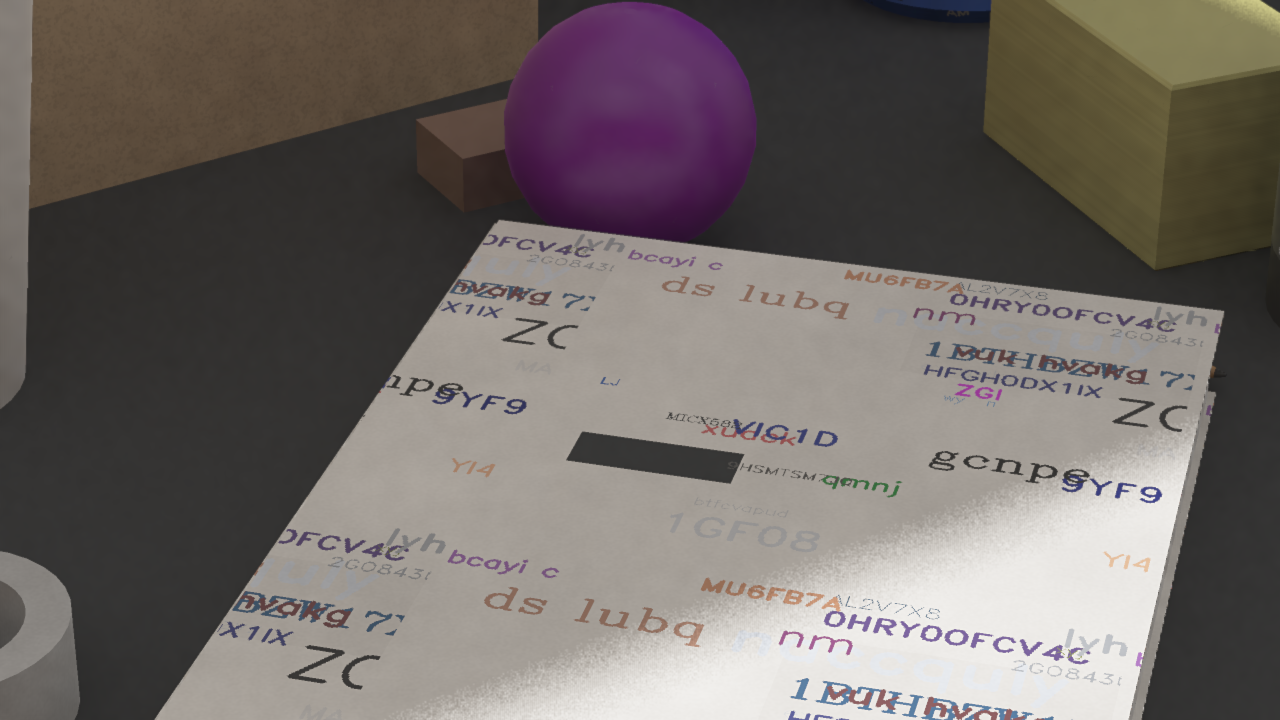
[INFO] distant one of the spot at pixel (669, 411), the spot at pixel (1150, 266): The spot at pixel (1150, 266).
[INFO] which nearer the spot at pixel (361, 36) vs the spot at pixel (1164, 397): The spot at pixel (1164, 397).
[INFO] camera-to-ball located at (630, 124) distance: 0.700 metres.
